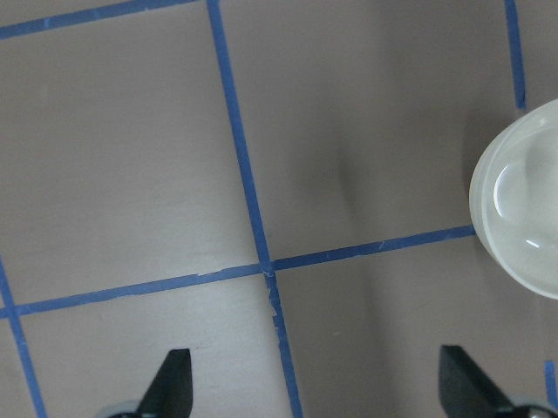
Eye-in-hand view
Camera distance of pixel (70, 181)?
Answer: 35.2 cm.
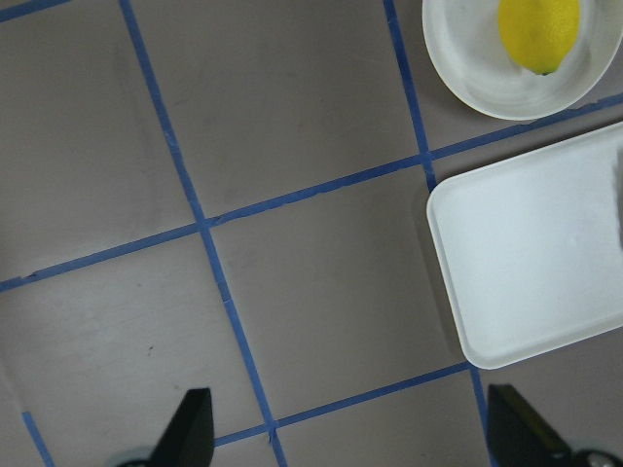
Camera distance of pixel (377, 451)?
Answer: 52.7 cm.
